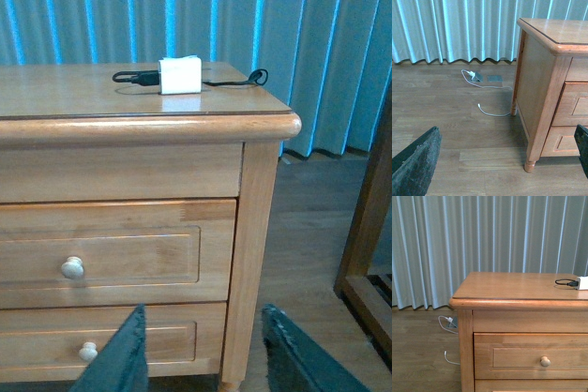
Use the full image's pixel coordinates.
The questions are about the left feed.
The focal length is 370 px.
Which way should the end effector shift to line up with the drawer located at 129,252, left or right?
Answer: Left
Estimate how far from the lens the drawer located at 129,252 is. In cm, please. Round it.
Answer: 43 centimeters
